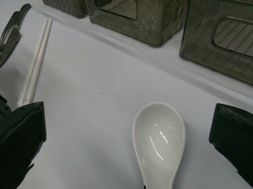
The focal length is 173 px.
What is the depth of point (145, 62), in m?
0.219
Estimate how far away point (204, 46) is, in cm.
18.3
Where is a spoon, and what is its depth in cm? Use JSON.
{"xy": [160, 142], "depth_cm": 14.8}
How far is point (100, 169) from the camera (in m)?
0.143
